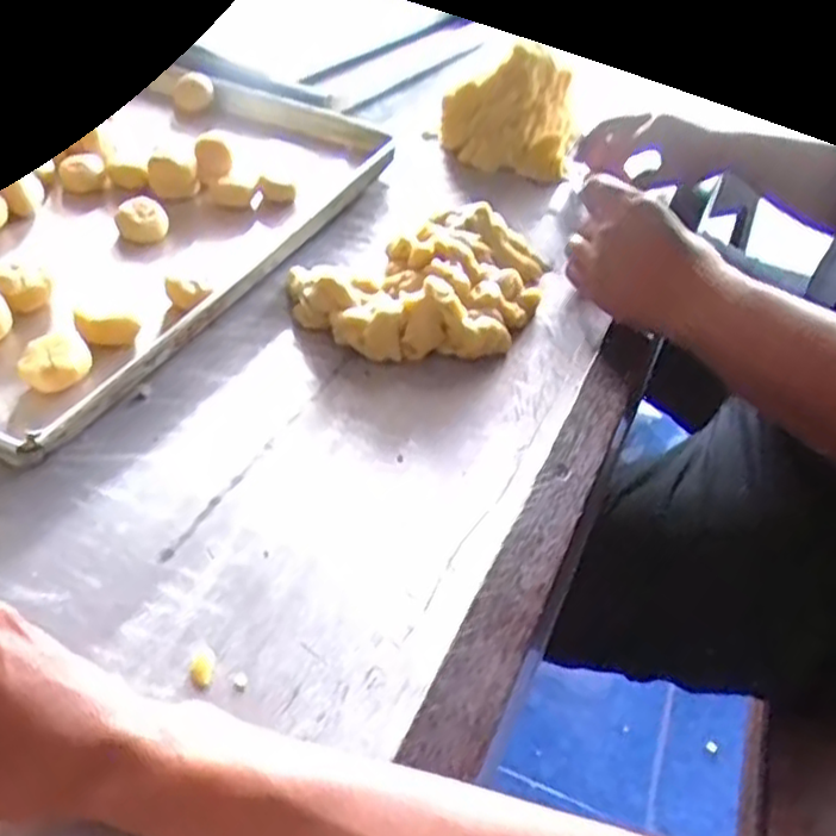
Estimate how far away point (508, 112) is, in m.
0.76
